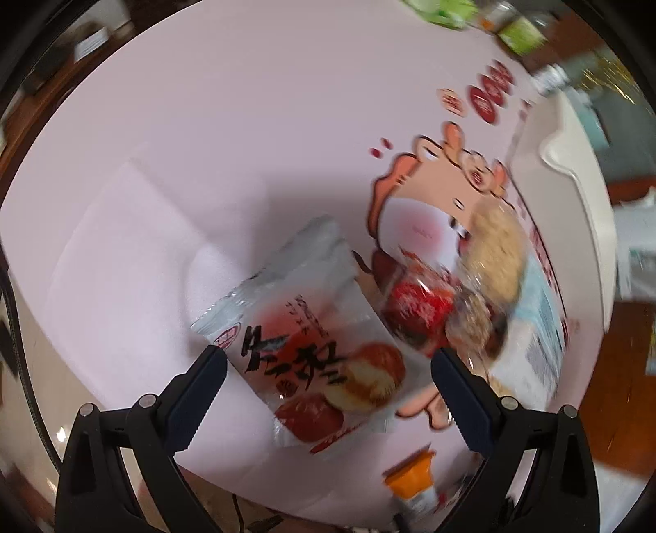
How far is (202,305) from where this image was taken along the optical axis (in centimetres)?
13.5

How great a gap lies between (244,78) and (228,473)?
294 mm

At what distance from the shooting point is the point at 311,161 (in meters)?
0.15

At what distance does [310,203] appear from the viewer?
153 mm

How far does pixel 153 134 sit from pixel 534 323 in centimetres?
33.7

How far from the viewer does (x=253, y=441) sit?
143 mm

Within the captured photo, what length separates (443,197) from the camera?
18.6 cm

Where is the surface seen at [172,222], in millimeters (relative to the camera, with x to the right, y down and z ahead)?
(-92, -33, 128)

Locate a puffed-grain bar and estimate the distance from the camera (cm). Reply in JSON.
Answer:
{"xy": [492, 246], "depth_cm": 16.8}

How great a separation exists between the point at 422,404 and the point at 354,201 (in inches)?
6.72

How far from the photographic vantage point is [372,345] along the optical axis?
0.378 feet

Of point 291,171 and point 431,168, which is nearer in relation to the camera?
point 291,171

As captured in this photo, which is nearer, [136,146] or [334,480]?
[136,146]

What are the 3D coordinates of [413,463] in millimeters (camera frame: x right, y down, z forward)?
(77, 162, 168)

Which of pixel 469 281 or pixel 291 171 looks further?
pixel 469 281

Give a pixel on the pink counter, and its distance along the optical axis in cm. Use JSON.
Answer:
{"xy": [205, 123], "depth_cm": 13.0}

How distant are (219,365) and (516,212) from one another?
0.32 meters

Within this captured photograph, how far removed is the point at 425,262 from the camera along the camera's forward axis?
0.590 feet

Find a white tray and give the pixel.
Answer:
(574,172)

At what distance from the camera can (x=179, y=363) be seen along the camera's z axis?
13.0 cm
